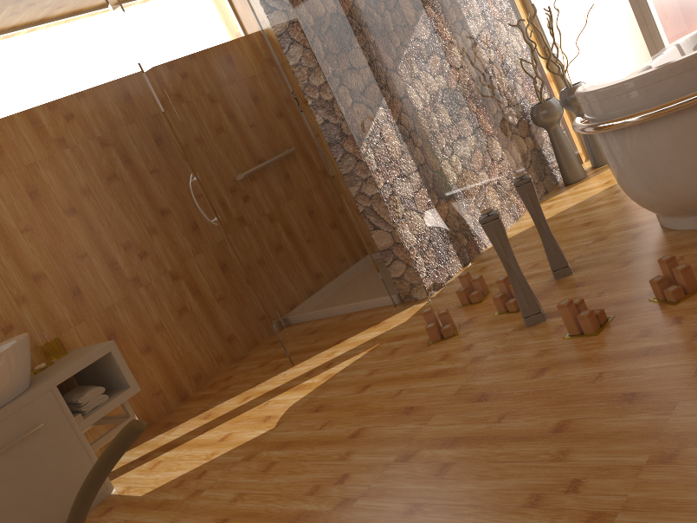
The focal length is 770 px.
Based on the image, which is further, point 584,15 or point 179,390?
point 584,15

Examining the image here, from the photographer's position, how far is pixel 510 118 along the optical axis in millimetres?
4715

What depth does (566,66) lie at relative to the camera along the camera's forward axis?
484 cm

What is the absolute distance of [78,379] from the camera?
3.81 m

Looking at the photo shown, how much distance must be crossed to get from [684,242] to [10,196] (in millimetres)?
3095

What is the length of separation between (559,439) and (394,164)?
204 centimetres

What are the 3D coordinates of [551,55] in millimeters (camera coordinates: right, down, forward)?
(1264, -1284, 4785)

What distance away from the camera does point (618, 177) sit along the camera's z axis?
10.5 feet

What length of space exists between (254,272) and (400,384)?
5.16ft

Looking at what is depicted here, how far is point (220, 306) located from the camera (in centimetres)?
450

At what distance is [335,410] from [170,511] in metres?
0.73

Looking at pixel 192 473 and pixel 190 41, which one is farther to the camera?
pixel 190 41

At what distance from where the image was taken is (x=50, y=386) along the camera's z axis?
3.24m

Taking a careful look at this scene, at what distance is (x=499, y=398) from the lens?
2518mm

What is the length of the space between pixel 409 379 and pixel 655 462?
1281mm

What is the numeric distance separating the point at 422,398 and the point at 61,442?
1.56 meters

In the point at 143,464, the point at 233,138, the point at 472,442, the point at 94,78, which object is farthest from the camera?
the point at 233,138

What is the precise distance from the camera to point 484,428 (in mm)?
2377

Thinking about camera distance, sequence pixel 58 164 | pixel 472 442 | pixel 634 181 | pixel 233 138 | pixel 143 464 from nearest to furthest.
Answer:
pixel 472 442 < pixel 634 181 < pixel 143 464 < pixel 58 164 < pixel 233 138

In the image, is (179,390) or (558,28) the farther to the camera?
(558,28)

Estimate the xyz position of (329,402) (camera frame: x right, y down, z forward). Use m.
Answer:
(-0.08, 0.58, 3.19)

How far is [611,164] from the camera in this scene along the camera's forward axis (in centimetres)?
319

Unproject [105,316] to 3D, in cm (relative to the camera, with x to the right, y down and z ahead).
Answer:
(-127, 29, 400)
